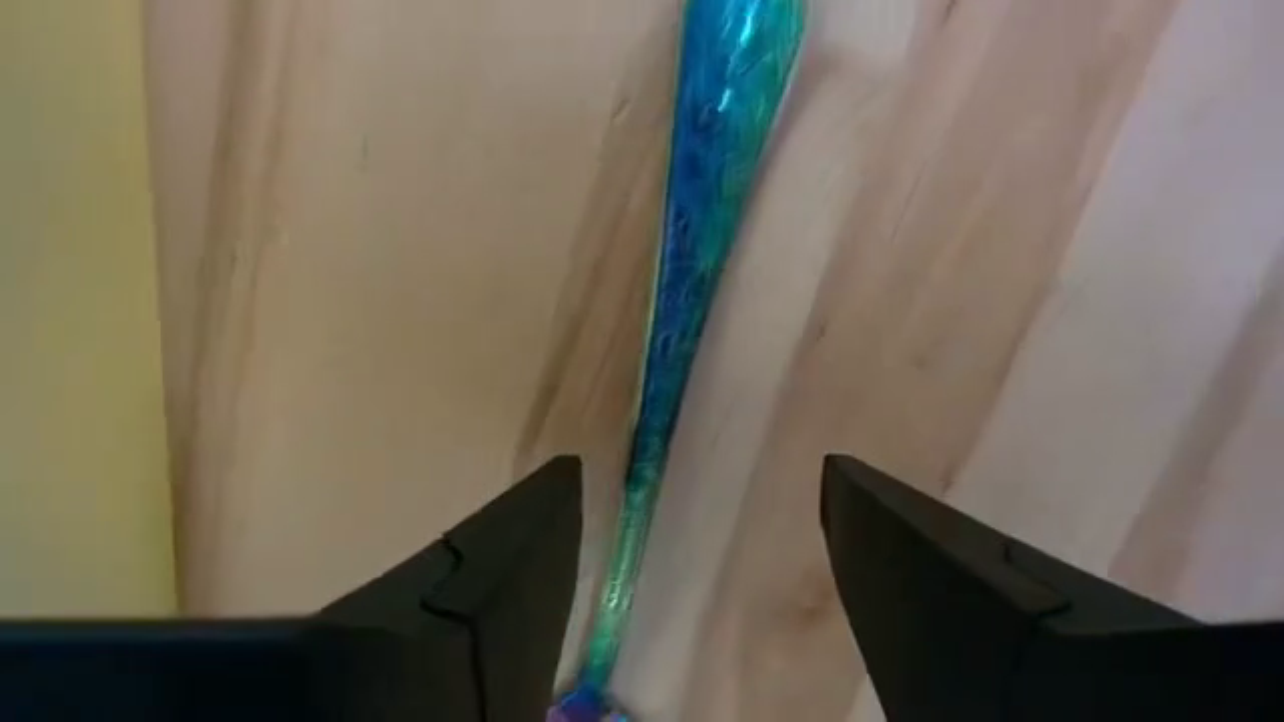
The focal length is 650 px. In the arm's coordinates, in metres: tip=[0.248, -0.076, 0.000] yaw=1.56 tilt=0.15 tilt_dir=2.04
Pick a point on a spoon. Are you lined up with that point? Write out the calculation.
Spoon: pixel (691, 301)
Spot straight below the gripper: (692, 449)
Gap right in the image ≈ -0.001 m
Gap up in the image ≈ 0.029 m
Image right, in the arm's axes = (cos(yaw), sin(yaw)) = (cos(1.56), sin(1.56)) = (0.011, 1.000)
Image up, in the arm's axes = (-sin(yaw), cos(yaw)) = (-1.000, 0.011)
Move = gap right × image right + gap up × image up = -0.001 × (0.011, 1.000) + 0.029 × (-1.000, 0.011) = (-0.029, -0.001) m
New position = tip + move = (0.248, -0.076) + (-0.029, -0.001) = (0.219, -0.077) m
Distance to move = √((-0.029)² + (-0.001)²) = 0.029 m
Lined up (within 0.02 m)? 0.029 ≥ 0.02, so no
